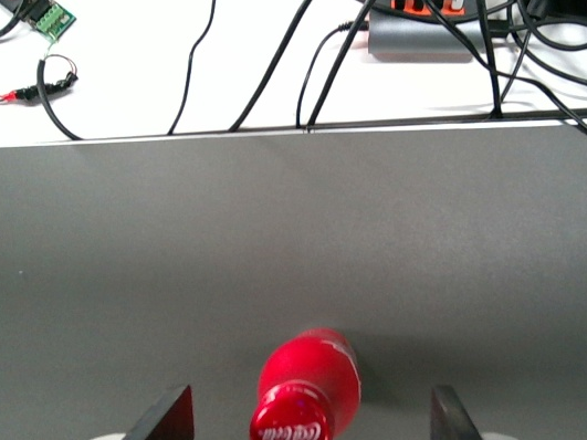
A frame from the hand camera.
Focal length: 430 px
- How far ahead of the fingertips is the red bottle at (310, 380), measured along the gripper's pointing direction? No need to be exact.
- Only counting the approach direction, the red bottle at (310, 380) is forward of the fingertip plane by 0.04 meters.
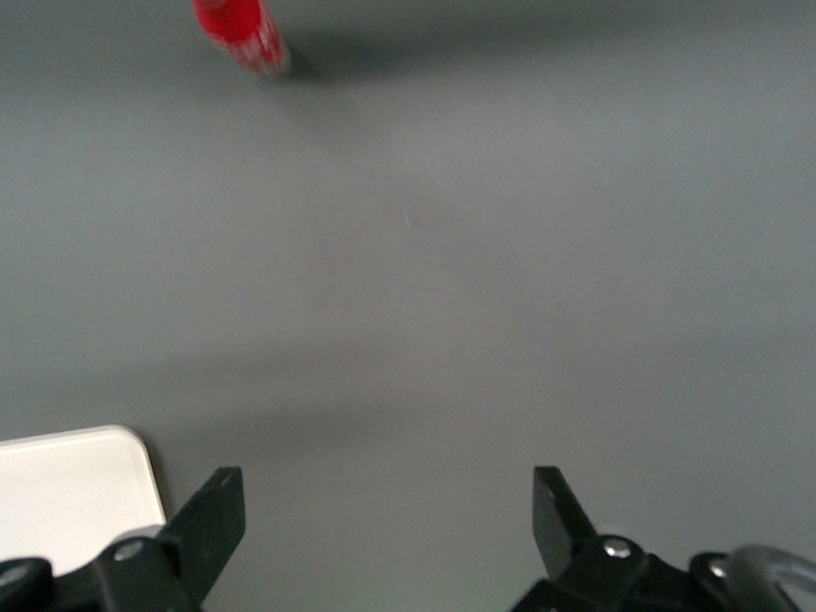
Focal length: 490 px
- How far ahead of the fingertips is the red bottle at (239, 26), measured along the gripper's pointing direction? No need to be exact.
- Only counting the approach direction, the red bottle at (239, 26) is forward of the fingertip plane by 0.25 meters.
